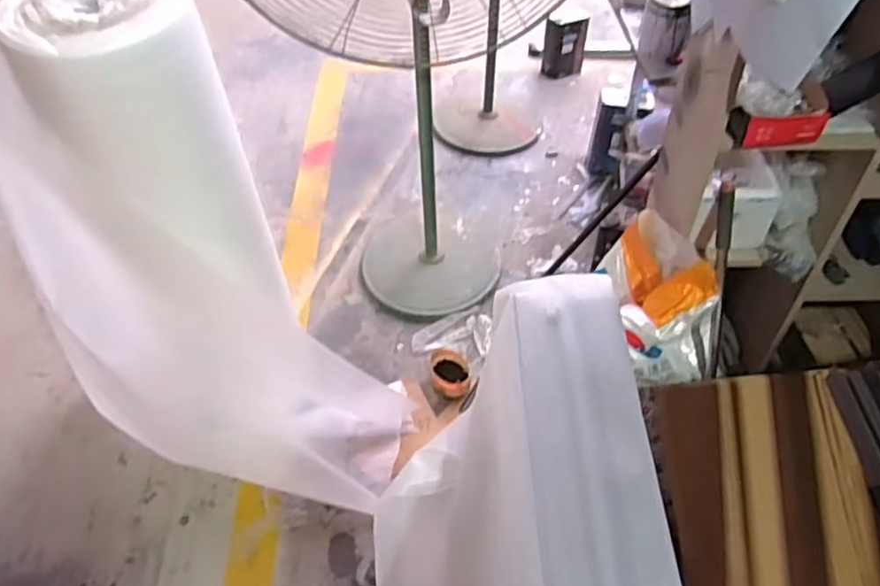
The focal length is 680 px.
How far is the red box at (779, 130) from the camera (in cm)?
111.2
